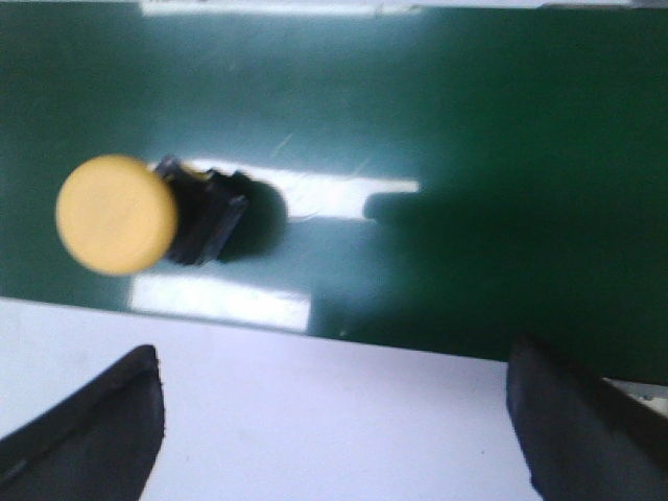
> Quick check: width of the yellow button in cm?
4.1 cm
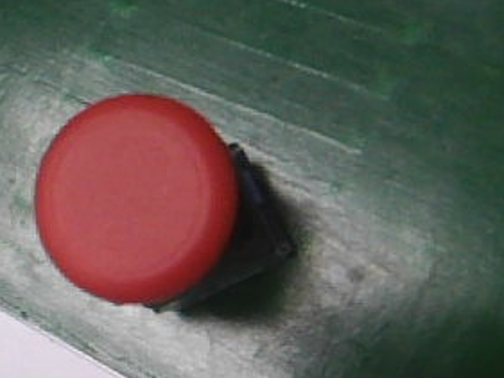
> Quick check: width of the red button in cm?
3.6 cm
